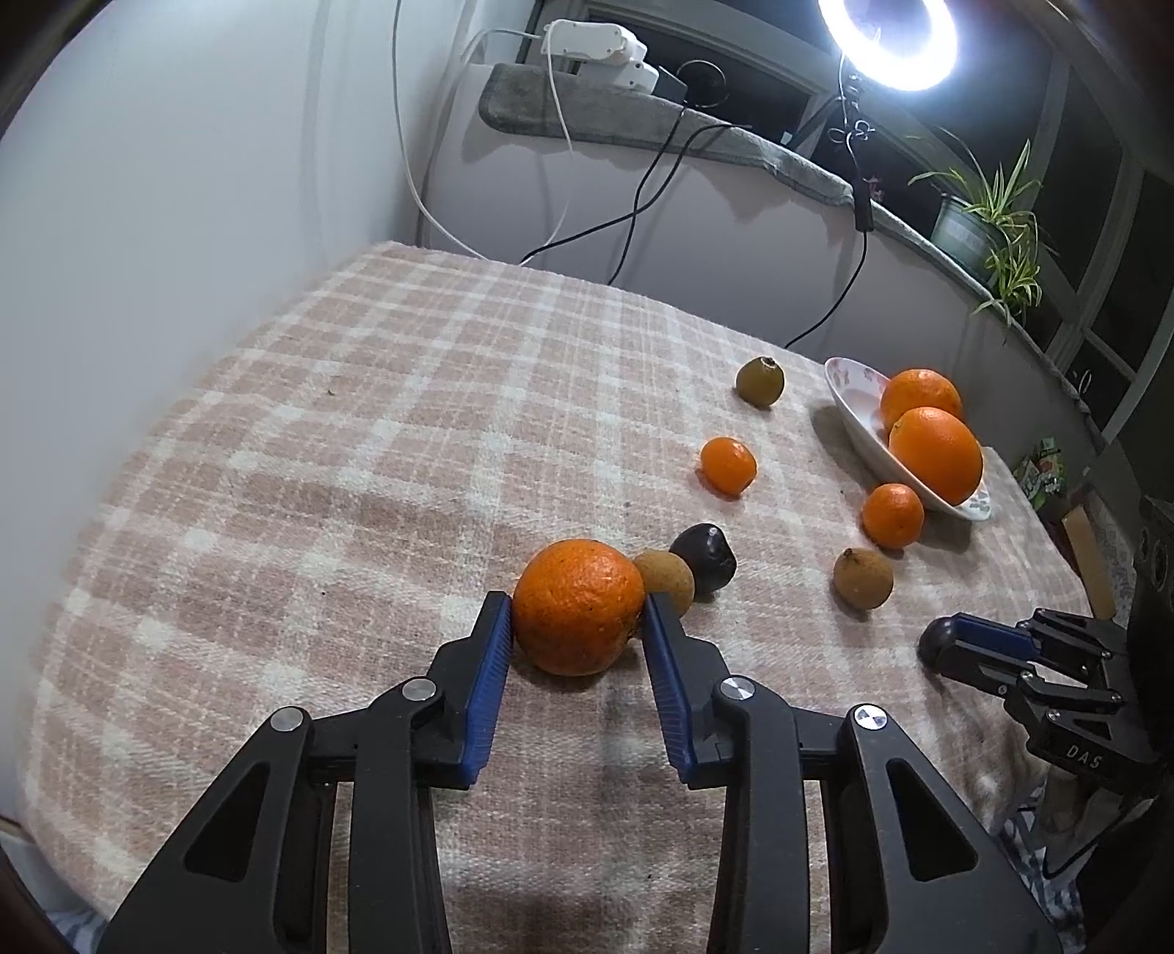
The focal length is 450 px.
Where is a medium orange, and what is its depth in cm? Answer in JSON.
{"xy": [580, 594], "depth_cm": 10.7}
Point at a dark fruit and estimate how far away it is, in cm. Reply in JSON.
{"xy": [703, 548], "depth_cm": 15.4}
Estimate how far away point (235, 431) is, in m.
0.151
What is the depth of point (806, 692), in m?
0.137
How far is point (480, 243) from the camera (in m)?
0.467
